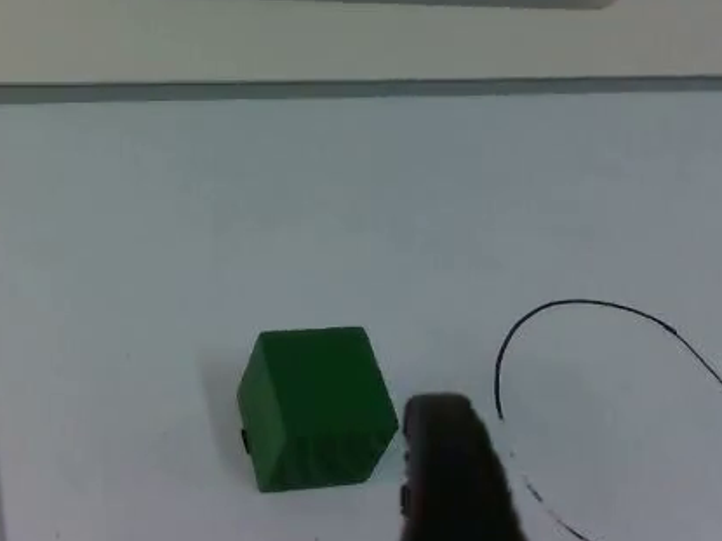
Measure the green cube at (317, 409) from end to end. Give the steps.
True span ≈ 6.8 cm
Endpoints: (310, 329), (325, 487)
Span in pixels = sqrt((325 - 310)^2 + (487 - 329)^2) = 159 px
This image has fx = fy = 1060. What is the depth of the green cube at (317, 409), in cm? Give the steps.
Depth = focal length * true span / span in pixels = 1060 * 6.8 / 159 = 45.3 cm
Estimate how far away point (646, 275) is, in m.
0.603
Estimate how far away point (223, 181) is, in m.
0.586
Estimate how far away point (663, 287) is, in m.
0.599
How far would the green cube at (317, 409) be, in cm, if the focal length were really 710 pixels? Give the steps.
Depth = focal length * true span / span in pixels = 710 * 6.8 / 159 = 30.4 cm
